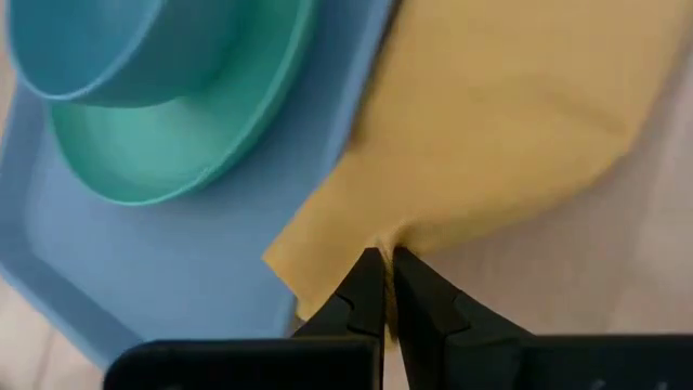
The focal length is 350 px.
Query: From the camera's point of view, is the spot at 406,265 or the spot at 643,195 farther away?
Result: the spot at 643,195
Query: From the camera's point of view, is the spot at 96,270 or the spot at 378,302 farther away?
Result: the spot at 96,270
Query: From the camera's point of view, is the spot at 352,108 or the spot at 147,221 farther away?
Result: the spot at 147,221
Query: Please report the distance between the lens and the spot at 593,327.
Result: 0.135 m
